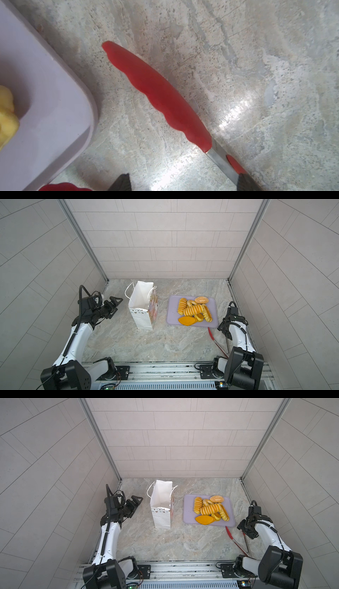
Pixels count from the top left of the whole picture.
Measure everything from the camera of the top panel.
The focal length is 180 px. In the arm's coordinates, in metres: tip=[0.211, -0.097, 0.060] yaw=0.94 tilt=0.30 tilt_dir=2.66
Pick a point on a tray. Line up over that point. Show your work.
Tray: pixel (21, 66)
Spot straight below the gripper: (183, 139)
Offset right in the image: about -0.120 m
Offset up in the image: about 0.056 m
Image right, in the arm's axes = (cos(yaw), sin(yaw)) = (cos(0.94), sin(0.94)) = (0.590, 0.808)
Image up, in the arm's axes = (-sin(yaw), cos(yaw)) = (-0.808, 0.590)
Move = offset right * image right + offset up * image up = -0.120 * (0.590, 0.808) + 0.056 * (-0.808, 0.590) = (-0.116, -0.064) m
Target = tip + move = (0.211, -0.097) + (-0.116, -0.064) = (0.095, -0.161) m
Distance to move = sqrt((-0.116)^2 + (-0.064)^2) = 0.132 m
Lined up before moving (within 0.02 m)? 0.132 >= 0.02, so no
